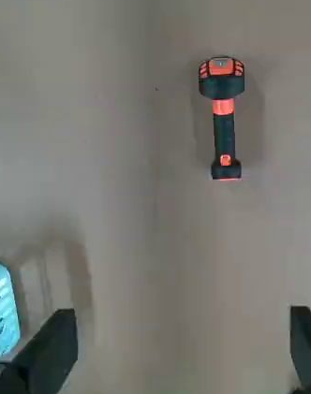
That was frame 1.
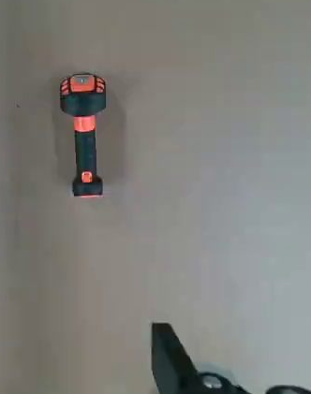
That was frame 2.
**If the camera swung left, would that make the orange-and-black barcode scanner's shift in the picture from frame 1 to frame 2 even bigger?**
no

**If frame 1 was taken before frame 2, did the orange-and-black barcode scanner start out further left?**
no

